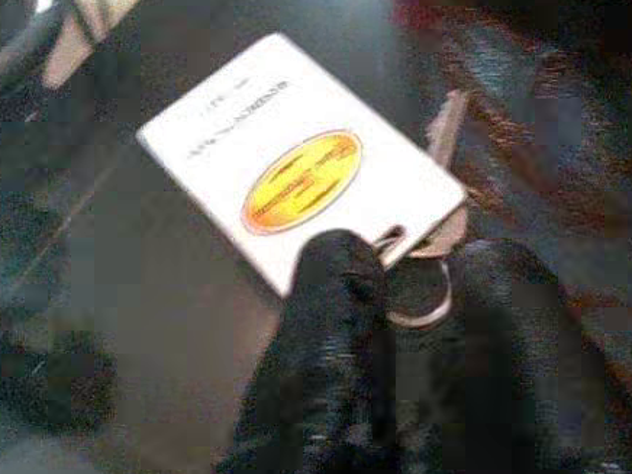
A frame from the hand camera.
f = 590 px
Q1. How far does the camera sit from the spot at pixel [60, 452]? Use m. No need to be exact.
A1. approximately 0.14 m

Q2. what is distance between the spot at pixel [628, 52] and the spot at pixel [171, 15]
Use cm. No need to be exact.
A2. approximately 14 cm

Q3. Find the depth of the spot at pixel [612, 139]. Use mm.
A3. approximately 147 mm

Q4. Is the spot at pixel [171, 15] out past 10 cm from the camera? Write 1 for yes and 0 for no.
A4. 1

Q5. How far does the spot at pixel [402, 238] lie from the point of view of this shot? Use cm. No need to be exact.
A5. approximately 13 cm

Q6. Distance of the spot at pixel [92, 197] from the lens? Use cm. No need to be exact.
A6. approximately 17 cm

